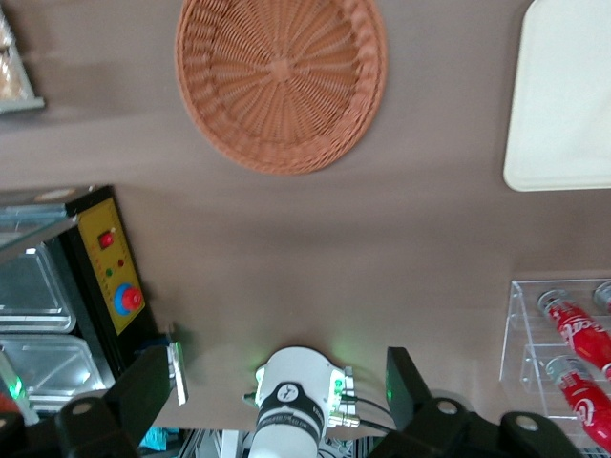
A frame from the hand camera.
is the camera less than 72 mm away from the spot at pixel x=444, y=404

nope

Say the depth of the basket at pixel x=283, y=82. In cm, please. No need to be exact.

Depth: 55 cm.

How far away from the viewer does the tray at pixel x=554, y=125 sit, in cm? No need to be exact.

53 cm from the camera.

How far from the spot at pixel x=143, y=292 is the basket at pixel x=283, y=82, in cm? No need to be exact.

My estimate is 50 cm.

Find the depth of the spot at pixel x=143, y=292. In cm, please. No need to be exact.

That's 76 cm.

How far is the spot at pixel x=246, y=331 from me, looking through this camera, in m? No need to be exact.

Close to 0.76 m.

